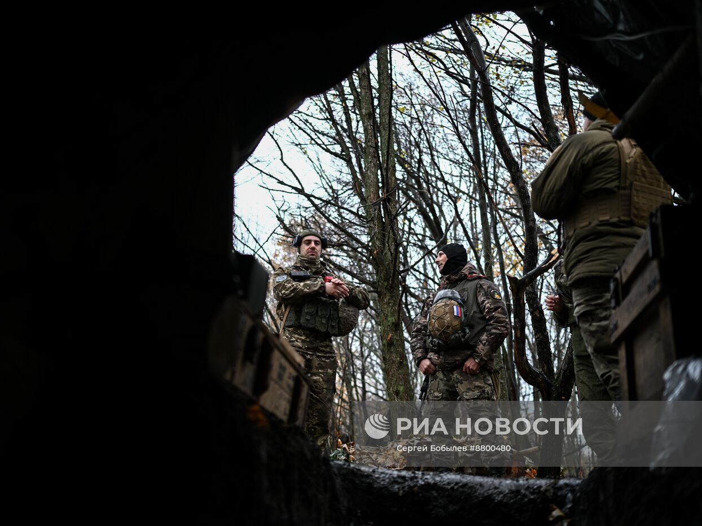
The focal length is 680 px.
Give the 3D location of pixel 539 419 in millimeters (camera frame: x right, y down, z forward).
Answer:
(2184, 1809, 7829)

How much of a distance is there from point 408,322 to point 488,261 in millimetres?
3030

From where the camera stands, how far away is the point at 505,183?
17.9 metres

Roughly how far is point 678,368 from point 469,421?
481 centimetres

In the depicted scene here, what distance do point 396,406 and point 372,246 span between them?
2.31 metres

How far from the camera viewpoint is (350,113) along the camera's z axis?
14438mm

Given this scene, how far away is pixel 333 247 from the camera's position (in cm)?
1396

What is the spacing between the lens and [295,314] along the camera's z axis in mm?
7761

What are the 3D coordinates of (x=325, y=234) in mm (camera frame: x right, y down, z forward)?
(-623, -697, 16425)

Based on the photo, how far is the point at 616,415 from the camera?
478 cm

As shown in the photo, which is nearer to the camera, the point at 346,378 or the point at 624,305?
the point at 624,305

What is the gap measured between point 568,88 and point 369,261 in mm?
6117

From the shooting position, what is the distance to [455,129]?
998cm

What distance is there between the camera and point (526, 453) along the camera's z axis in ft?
25.2

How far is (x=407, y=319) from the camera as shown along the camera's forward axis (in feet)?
55.1

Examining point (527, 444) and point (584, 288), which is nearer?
point (584, 288)

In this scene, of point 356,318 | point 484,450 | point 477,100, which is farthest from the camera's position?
point 477,100

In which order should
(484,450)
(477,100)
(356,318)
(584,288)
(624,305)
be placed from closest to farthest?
(624,305), (584,288), (484,450), (356,318), (477,100)

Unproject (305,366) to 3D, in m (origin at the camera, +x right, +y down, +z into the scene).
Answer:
(-0.51, 1.15, 7.55)

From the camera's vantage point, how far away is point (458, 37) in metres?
7.79

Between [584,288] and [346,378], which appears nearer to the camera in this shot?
[584,288]

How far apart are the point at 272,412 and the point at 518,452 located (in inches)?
199

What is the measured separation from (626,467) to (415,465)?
186 inches
